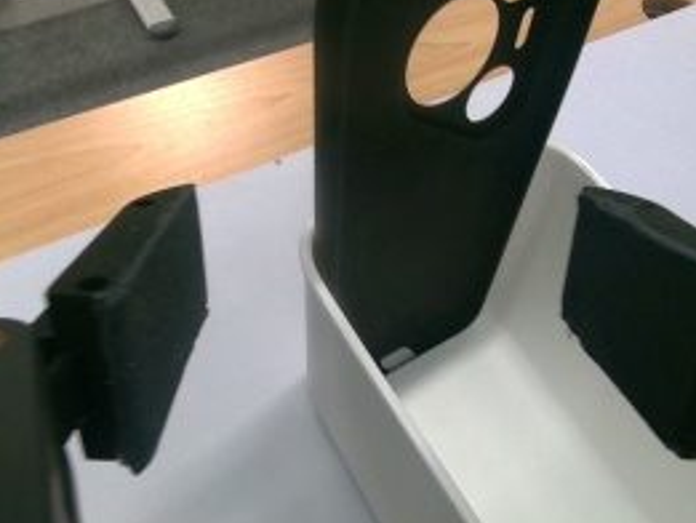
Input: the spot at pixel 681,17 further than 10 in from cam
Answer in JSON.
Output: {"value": true}
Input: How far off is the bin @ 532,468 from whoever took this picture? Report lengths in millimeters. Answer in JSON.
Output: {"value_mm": 217}
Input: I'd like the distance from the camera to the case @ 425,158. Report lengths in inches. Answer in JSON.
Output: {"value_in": 6.0}
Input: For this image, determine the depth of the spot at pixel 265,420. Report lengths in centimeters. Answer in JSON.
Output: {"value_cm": 22.1}
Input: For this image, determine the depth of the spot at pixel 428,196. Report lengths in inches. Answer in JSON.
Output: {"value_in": 6.5}
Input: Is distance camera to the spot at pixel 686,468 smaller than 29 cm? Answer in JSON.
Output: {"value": true}
